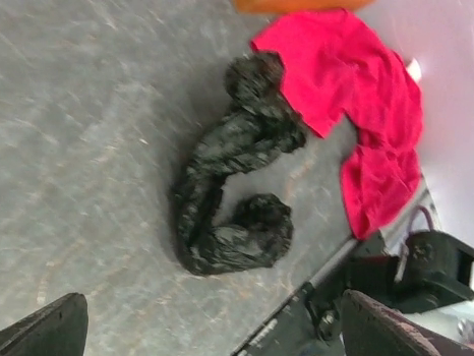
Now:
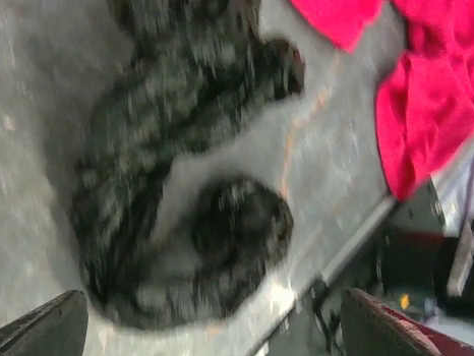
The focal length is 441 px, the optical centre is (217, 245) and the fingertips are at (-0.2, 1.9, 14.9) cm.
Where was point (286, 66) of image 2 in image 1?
[298, 126]
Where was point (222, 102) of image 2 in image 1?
[263, 143]
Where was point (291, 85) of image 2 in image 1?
[300, 141]
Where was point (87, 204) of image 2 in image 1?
[187, 186]
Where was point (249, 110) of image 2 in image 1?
[277, 150]
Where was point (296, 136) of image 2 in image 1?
[293, 184]
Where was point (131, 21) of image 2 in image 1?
[235, 91]
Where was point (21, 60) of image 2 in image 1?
[152, 110]
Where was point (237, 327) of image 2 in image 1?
[256, 298]
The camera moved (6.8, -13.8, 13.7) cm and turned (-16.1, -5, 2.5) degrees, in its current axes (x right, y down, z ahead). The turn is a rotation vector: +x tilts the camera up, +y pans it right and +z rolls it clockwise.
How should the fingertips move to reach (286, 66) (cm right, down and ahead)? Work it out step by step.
In image 1: (298, 126)
Lens distortion: small
Without the rotation = (298, 126) rotated by (16.1, 5, -2.5) degrees = (343, -32)
Parallax in y = -32 − 66 = -98 px
Pixels from centre = -32 − 245 = -277 px
Depth = (focal length × move down − pixels from centre × move ahead) ÷ parallax = (441 × (-13.8) − (-277) × 13.7) ÷ (-98) = (-6085.8 − (-3794.9)) ÷ (-98) = -2290.9 ÷ (-98) = 23.4 cm
Right of the camera = (x − centre x) × depth ÷ focal length = (286 − 217) × 23.4 ÷ 441 = 3.7 cm
Down from the camera = (y − centre y) × depth ÷ focal length = (66 − 245) × 23.4 ÷ 441 = -9.5 cm
Offset = (right, down, depth) − fingertips = (3.7, -9.5, 23.4) − (-0.2, 1.9, 14.9) = (3.9, -11.4, 8.5) cm
If I closed now, would that point be between the fingertips? no
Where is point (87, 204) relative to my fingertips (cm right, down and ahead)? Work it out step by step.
In image 1: (187, 186)
Lens distortion: small
Without the rotation = (187, 186) rotated by (16.1, 5, -2.5) degrees = (219, 52)
Parallax in y = 52 − 204 = -152 px
Pixels from centre = 52 − 245 = -193 px
Depth = (focal length × move down − pixels from centre × move ahead) ÷ parallax = (441 × (-13.8) − (-193) × 13.7) ÷ (-152) = (-6085.8 − (-2644.1)) ÷ (-152) = -3441.7 ÷ (-152) = 22.6 cm
Right of the camera = (x − centre x) × depth ÷ focal length = (87 − 217) × 22.6 ÷ 441 = -6.7 cm
Down from the camera = (y − centre y) × depth ÷ focal length = (204 − 245) × 22.6 ÷ 441 = -2.1 cm
Offset = (right, down, depth) − fingertips = (-6.7, -2.1, 22.6) − (-0.2, 1.9, 14.9) = (-6.5, -4.0, 7.7) cm
If I closed now, would that point be between the fingertips? no
